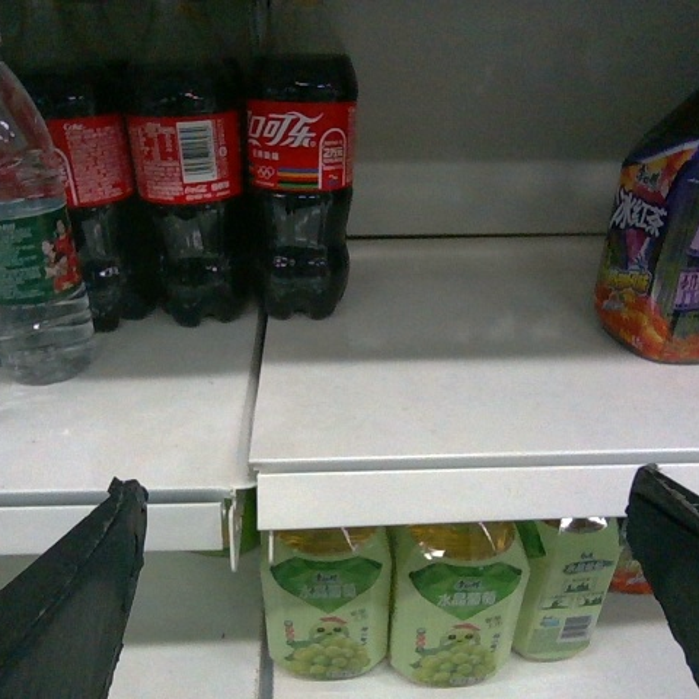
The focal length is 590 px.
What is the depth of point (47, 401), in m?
0.375
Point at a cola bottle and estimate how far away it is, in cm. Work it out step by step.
Location: (303, 80)
Edges: (247, 158), (352, 161)
Apparent span = √((352 - 247)² + (161 - 158)²) = 105 px
True span ≈ 7.3 cm
Distance from the camera = focal length · true span / apparent span = 590 · 7.3 / 105 = 41.0 cm
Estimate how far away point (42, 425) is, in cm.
35.4
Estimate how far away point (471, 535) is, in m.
0.395
